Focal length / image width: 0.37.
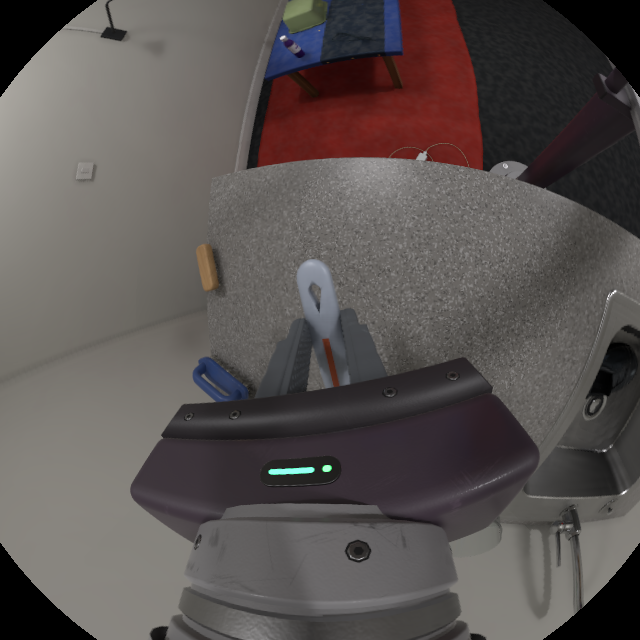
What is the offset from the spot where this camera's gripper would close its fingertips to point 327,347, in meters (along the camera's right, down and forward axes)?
(0.001, 0.016, -0.003)

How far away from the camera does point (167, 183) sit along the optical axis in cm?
94.7

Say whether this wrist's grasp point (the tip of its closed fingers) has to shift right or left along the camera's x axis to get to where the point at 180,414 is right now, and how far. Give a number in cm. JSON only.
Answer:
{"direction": "left", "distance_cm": 5.9}

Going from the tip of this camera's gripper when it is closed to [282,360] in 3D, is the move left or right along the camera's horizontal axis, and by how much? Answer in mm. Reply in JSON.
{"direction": "left", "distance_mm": 24}

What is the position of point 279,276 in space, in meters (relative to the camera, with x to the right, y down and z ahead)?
(-0.066, -0.071, 0.377)

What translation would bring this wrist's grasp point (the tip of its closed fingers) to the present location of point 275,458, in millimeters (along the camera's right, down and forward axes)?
(-16, 28, -135)

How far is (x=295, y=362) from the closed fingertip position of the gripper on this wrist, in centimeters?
6.8

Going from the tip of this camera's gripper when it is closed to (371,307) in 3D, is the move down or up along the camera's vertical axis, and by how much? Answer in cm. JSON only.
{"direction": "up", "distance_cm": 2.3}

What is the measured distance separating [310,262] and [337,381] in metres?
0.098

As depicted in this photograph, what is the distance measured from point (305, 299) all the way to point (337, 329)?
3.3cm

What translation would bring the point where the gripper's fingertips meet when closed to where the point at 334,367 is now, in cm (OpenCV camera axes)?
(0.7, 3.2, 0.0)

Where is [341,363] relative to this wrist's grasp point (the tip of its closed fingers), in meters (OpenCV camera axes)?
(0.012, 0.029, -0.002)

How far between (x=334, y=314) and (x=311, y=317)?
0.018 meters

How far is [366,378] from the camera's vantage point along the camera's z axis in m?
0.091

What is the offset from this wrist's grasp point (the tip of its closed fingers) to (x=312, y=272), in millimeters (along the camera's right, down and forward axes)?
(-10, -41, -17)

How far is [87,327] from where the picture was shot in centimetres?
74.8

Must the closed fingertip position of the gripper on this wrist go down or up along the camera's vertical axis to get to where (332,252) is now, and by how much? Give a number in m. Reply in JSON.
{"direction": "up", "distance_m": 0.102}

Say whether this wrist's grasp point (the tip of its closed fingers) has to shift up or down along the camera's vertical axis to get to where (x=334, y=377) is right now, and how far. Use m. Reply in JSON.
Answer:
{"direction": "down", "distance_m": 0.041}

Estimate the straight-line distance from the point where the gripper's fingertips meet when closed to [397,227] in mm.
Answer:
180

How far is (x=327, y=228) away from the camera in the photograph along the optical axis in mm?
318
